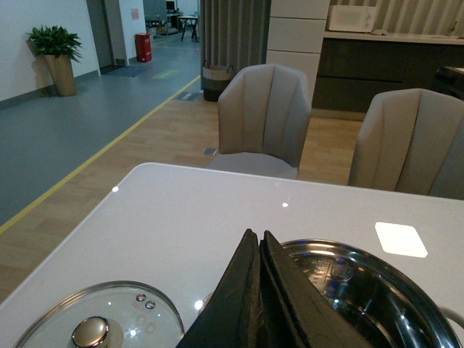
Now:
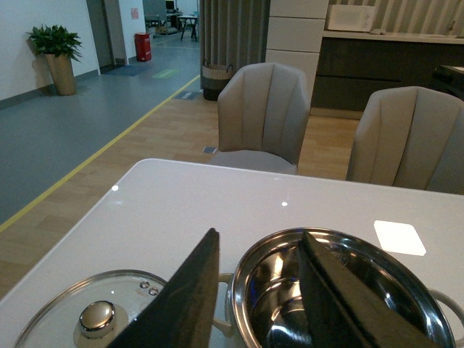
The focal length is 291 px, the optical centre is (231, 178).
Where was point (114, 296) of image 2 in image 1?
[110, 309]
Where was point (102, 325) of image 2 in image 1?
[96, 343]
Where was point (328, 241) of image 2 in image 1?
[332, 254]
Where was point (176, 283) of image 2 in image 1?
on the gripper
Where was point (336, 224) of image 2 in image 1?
[337, 230]
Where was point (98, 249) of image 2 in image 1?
[95, 258]
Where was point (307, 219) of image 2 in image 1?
[307, 226]
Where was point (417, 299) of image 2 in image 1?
[427, 319]
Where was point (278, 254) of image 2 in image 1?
hidden
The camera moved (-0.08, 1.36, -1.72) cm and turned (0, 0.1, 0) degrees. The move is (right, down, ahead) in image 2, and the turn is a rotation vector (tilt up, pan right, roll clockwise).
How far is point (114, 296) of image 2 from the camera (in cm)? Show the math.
Same point in image 1: (110, 309)
Lens distortion: small
With the camera's turn undone = (110, 309) rotated by (0, -0.1, 0) degrees = (109, 309)
Disparity in y = 309 - 296 = 13 px
Pixels from centre = 309 - 178 = 131 px
Depth = (focal length * move down - pixels from centre * move ahead) / disparity = (291 * 1.36 - 131 * (-1.72)) / 13 = (395.76 - (-225.32)) / 13 = 621.08 / 13 = 47.8 cm
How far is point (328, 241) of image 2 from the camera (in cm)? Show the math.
Same point in image 1: (332, 254)
Lens distortion: small
With the camera's turn undone = (332, 254) rotated by (0, -0.1, 0) degrees = (331, 254)
Disparity in y = 254 - 241 = 13 px
Pixels from centre = 254 - 178 = 76 px
Depth = (focal length * move down - pixels from centre * move ahead) / disparity = (291 * 1.36 - 76 * (-1.72)) / 13 = (395.76 - (-130.72)) / 13 = 526.48 / 13 = 40.5 cm
